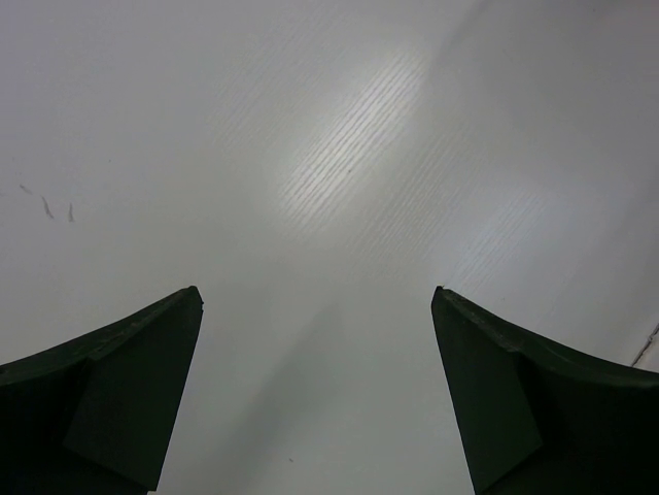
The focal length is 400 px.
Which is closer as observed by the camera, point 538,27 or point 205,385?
point 205,385

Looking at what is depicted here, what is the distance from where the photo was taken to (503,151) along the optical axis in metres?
0.352

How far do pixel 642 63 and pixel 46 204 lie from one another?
52.5cm

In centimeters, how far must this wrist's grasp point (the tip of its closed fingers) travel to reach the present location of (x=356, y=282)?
18.8

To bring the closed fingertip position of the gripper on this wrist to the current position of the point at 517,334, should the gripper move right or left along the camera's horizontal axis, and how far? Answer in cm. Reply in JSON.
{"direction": "right", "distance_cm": 5.1}

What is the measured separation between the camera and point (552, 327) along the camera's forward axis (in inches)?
14.17

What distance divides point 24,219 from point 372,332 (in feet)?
0.927

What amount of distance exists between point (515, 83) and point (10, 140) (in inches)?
16.13

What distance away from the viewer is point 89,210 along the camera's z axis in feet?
1.003

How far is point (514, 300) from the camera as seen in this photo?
0.355 meters

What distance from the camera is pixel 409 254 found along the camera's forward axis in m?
0.341

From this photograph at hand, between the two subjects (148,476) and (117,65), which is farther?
(117,65)

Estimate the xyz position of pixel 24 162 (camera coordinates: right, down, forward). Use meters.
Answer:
(-0.231, -0.064, 0.299)

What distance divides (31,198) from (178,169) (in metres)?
0.109

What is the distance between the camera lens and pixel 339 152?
33.2 centimetres

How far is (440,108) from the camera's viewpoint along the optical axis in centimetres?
34.3

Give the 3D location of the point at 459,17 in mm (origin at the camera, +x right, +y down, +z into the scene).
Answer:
(109, -199, 345)

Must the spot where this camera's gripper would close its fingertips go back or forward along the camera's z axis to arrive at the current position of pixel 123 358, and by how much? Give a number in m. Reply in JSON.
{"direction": "back", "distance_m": 0.054}

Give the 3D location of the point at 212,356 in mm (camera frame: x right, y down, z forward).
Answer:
(-96, 86, 320)

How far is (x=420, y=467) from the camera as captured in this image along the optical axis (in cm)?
34.5

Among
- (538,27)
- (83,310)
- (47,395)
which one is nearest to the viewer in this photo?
(47,395)

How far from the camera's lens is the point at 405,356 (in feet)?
1.120

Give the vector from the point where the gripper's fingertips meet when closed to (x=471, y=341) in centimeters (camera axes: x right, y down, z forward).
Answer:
(4.4, 0.7, -4.0)

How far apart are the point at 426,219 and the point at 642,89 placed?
0.793 ft

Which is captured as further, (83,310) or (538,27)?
(538,27)

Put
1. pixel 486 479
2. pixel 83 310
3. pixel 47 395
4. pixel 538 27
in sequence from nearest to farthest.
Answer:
pixel 47 395 < pixel 486 479 < pixel 83 310 < pixel 538 27

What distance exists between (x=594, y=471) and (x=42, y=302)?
0.354 m
